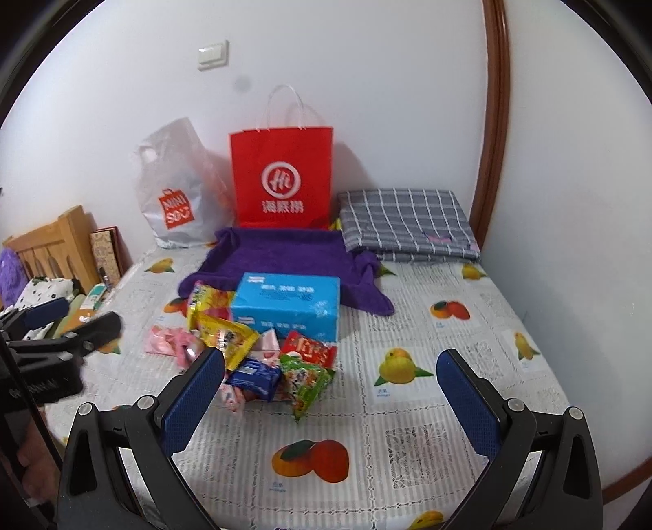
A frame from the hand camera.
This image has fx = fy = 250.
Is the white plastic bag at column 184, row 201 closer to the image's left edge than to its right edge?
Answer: yes
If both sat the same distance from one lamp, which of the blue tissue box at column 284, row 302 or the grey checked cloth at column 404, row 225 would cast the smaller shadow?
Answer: the blue tissue box
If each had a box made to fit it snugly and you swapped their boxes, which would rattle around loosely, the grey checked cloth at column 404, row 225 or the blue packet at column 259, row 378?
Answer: the blue packet
